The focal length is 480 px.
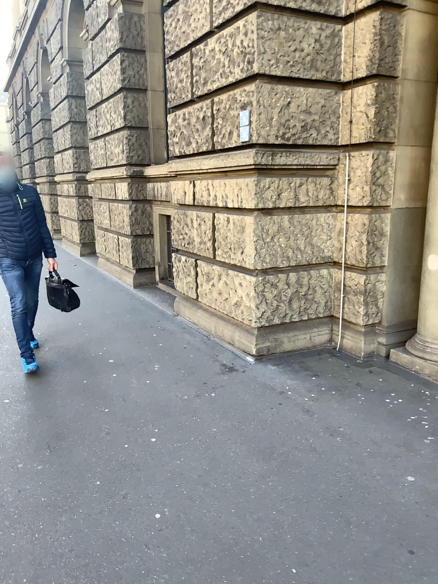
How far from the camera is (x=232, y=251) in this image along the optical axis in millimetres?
4379

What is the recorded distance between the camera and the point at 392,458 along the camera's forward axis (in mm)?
2691

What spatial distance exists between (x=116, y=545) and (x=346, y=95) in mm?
3671

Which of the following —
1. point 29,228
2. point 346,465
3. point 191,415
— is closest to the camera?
point 346,465

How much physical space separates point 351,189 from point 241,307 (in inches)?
55.2

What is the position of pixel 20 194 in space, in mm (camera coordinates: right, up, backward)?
(-1678, 779, -4109)

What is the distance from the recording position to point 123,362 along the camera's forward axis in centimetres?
416

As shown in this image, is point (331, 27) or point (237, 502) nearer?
point (237, 502)

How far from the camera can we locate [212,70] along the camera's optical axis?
4340 millimetres

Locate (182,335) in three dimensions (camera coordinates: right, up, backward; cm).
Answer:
(-36, -50, -487)

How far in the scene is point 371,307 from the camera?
13.8 feet

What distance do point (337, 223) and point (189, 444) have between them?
7.86ft

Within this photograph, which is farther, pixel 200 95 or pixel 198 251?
pixel 198 251

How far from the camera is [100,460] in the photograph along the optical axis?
269 cm

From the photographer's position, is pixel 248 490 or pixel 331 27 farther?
pixel 331 27

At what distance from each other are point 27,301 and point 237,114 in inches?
93.9

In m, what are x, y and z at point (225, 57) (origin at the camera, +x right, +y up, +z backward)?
(0.07, 1.95, -4.12)

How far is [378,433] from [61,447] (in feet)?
6.24

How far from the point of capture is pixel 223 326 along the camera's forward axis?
15.8 ft

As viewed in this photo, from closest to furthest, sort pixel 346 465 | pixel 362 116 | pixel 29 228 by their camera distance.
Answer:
pixel 346 465
pixel 362 116
pixel 29 228

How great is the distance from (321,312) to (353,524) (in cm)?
251

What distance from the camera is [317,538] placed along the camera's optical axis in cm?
210

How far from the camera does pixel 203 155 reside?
4594mm
